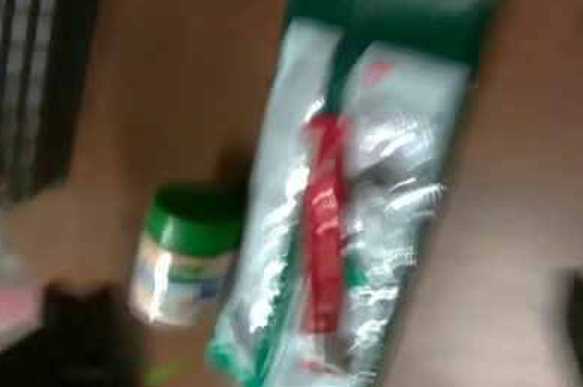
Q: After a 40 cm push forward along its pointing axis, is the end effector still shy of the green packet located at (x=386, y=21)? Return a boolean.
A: False
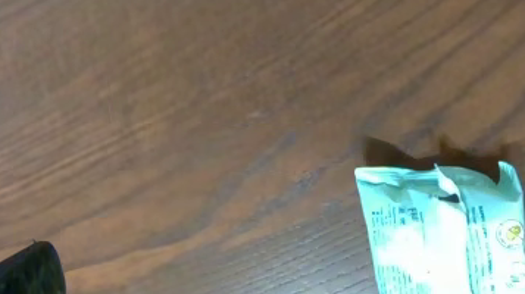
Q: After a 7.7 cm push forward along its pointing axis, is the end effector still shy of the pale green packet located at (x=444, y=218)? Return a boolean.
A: True
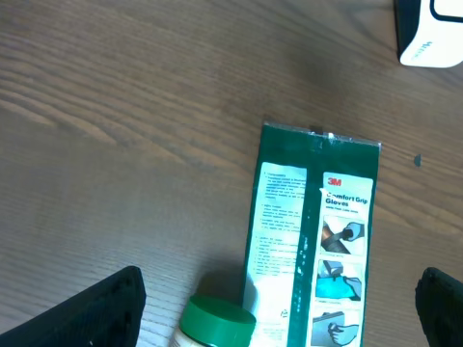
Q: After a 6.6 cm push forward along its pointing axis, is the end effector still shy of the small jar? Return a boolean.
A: True
